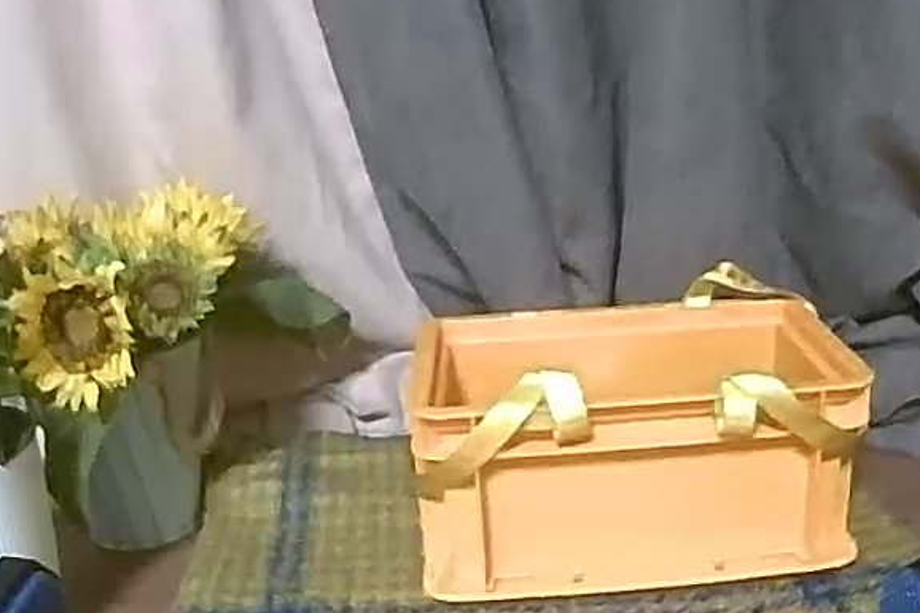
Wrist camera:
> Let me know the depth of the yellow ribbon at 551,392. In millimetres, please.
approx. 566 millimetres
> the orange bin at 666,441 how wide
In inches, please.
approx. 11.1 inches
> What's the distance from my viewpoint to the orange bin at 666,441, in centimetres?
approx. 57.5 centimetres
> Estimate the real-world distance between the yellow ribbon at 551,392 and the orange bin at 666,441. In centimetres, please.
approx. 7.7 centimetres
